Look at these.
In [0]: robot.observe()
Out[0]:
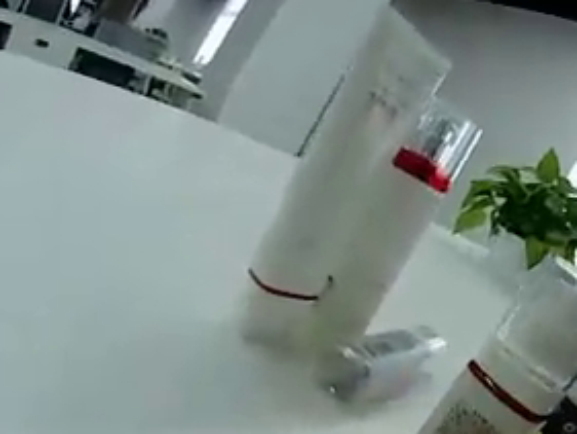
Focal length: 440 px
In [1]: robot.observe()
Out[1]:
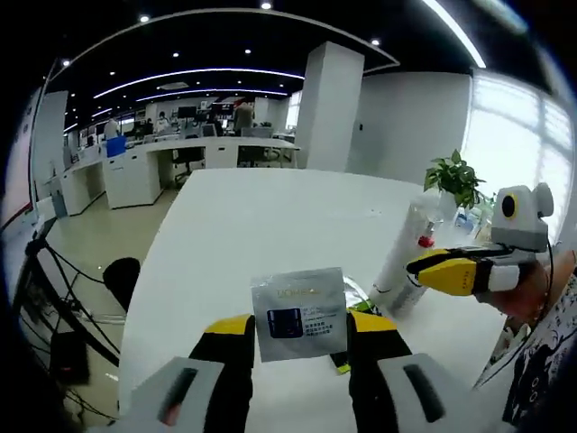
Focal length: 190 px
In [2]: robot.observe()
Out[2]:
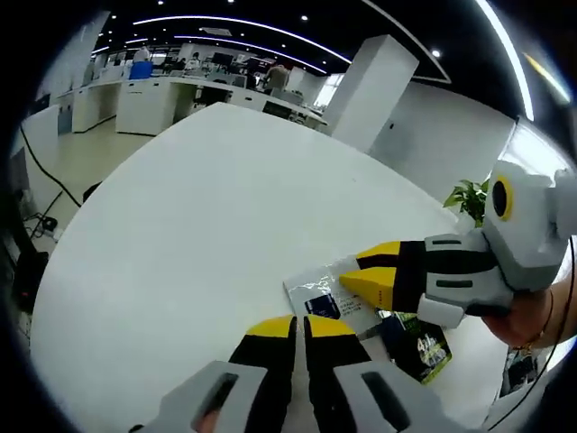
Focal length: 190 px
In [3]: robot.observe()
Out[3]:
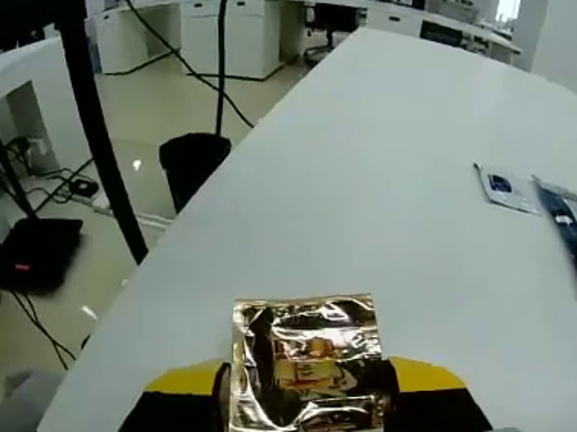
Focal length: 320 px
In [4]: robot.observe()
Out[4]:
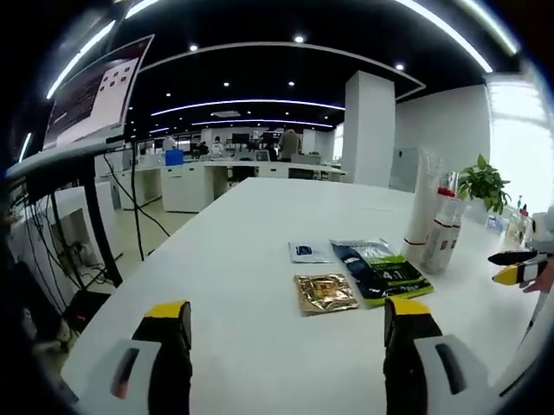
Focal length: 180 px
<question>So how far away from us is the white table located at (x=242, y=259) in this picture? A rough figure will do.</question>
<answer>About 0.24 m.</answer>
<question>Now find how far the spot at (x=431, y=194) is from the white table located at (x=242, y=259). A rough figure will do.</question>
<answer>They're about 0.30 m apart.</answer>
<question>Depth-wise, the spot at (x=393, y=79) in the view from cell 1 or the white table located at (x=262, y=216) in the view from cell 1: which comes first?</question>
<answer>It looks like the white table located at (x=262, y=216) in the view from cell 1 is nearer.</answer>
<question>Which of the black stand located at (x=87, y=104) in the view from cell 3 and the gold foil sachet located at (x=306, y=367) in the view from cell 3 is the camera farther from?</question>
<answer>The black stand is farther.</answer>
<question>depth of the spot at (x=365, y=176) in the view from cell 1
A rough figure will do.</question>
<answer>Around 1.18 m.</answer>
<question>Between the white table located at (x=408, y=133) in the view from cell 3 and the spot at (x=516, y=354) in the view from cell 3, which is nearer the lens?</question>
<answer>Pretty sure it's the spot at (x=516, y=354) in the view from cell 3.</answer>
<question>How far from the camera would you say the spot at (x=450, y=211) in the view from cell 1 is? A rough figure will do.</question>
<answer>I'd estimate 0.80 m.</answer>
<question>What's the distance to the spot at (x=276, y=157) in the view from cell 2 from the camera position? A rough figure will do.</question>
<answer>The camera is 0.34 m from the spot at (x=276, y=157) in the view from cell 2.</answer>
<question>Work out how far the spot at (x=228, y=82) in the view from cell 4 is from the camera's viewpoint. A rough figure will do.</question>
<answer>About 3.10 m.</answer>
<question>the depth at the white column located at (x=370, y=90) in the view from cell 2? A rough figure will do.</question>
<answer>1.87 m.</answer>
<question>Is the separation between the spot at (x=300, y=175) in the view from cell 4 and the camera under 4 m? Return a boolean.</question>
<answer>true</answer>
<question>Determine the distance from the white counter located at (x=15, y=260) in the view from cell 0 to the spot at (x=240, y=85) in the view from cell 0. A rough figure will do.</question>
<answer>Roughly 2.58 m in a straight line.</answer>
